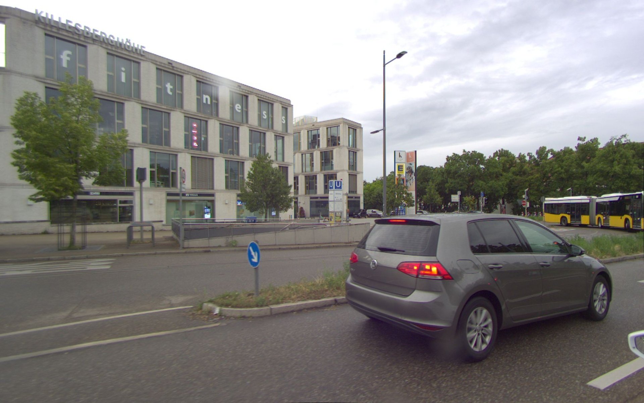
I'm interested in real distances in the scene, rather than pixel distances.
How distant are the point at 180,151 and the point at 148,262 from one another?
1043 inches

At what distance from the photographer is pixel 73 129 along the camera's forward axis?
1215cm

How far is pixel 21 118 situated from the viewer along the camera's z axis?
38.4 ft

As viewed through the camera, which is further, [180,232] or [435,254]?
[180,232]

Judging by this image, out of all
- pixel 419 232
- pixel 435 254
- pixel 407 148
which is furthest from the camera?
pixel 407 148

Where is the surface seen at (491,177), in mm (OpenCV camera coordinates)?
(34387, -5268, 67832)

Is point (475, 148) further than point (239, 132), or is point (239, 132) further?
point (475, 148)

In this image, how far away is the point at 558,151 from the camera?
61.6 m

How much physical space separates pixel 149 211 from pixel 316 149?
3319 centimetres

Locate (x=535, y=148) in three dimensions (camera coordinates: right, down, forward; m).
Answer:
(45.23, -11.37, 70.65)

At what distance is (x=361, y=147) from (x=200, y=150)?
32.7 m

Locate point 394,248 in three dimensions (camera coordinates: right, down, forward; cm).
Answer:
(65, 39, 305)

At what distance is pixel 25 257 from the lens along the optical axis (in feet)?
35.5

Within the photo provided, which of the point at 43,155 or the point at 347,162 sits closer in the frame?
the point at 43,155

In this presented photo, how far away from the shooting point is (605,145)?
54483mm

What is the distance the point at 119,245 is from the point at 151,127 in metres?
30.3

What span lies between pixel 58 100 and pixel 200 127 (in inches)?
938

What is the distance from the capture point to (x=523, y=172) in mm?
73396

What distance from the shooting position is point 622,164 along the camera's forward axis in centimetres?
5321

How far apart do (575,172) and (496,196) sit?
18.0 m

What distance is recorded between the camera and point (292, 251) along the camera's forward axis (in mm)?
13046

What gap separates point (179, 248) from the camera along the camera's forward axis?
42.5 feet

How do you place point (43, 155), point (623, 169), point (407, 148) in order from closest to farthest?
1. point (43, 155)
2. point (407, 148)
3. point (623, 169)
